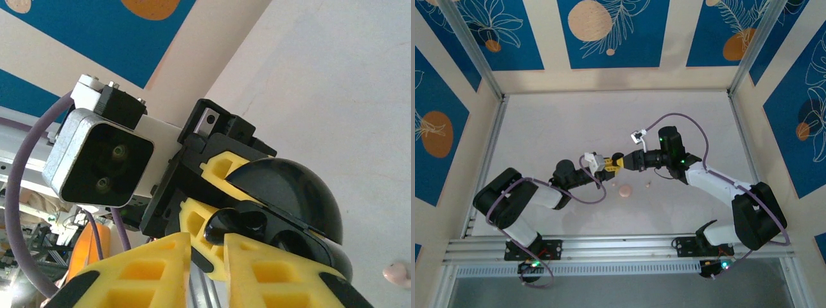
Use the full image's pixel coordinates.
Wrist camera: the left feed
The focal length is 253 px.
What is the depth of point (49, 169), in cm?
11.7
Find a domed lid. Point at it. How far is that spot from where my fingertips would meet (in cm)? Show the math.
Where the fingertips would meet: pixel (207, 244), depth ~ 9.4 cm
Domed lid: pixel (289, 186), depth ~ 7.7 cm
Ahead = object depth - fingertip depth = 7.7 - 9.4 = -1.7 cm
Right of the fingertips ~ 2.5 cm
Down from the fingertips ~ -2.4 cm
Straight-line distance = sqrt(ahead**2 + right**2 + down**2) = sqrt((-1.7)**2 + 2.5**2 + (-2.4)**2) = 3.9 cm
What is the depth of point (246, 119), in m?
0.455
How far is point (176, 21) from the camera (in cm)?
59.7
